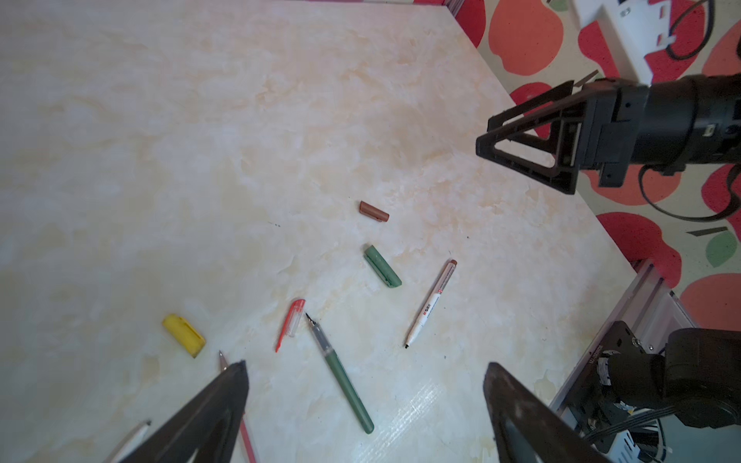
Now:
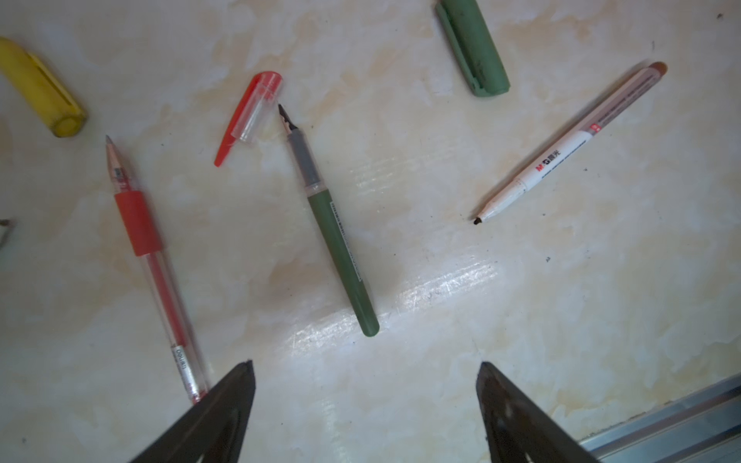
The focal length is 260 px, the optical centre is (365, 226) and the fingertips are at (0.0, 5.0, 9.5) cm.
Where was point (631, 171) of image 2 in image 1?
[463, 303]
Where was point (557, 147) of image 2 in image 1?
[428, 302]
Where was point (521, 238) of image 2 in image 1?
[429, 349]
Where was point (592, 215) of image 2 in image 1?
[455, 329]
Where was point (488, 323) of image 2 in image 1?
[428, 405]
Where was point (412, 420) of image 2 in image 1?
out of view
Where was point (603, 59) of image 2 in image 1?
[433, 261]
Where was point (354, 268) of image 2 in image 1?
[354, 390]
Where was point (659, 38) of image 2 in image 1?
[450, 249]
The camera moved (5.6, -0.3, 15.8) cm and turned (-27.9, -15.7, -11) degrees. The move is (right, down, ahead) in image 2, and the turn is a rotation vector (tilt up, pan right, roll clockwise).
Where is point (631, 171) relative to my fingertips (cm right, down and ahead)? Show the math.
In image 1: (463, 303)
Lens distortion: small
With the camera's turn undone = (463, 303) rotated by (27.9, 15.7, 11) degrees = (543, 202)
Disparity in x = 543 − 631 = -88 px
Pixels from centre = 543 − 365 = 178 px
Depth = (focal length × move right − pixels from centre × move ahead) / disparity = (260 × 5.6 − 178 × 15.8) / (-88) = (1456 − 2812.4) / (-88) = -1356.4 / (-88) = 15.4 cm
Right of the camera = (x − centre x) × depth / focal length = (631 − 365) × 15.4 / 260 = 15.8 cm
Down from the camera = (y − centre y) × depth / focal length = (171 − 226) × 15.4 / 260 = -3.3 cm
Offset = (right, down, depth) − fingertips = (15.8, -3.3, 15.4) − (0.0, 5.0, 9.5) = (15.8, -8.3, 5.9) cm
Between the fingers? no
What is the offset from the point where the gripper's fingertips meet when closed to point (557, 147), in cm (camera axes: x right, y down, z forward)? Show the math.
In image 1: (428, 302)
Lens distortion: small, but non-square pixels can throw off triangulation
Depth ≈ 14.5 cm
Right of the camera ≈ 10.7 cm
Down from the camera ≈ -4.2 cm
Offset = (right, down, depth) − fingertips = (10.7, -4.2, 14.5) − (0.0, 5.0, 9.5) = (10.7, -9.2, 5.0) cm
Between the fingers? no
